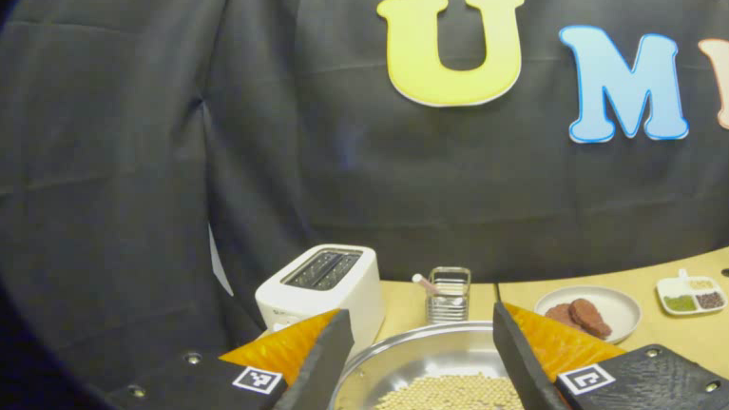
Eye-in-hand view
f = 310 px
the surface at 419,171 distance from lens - 672 mm
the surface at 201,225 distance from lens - 768 mm
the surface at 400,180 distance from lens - 689 mm
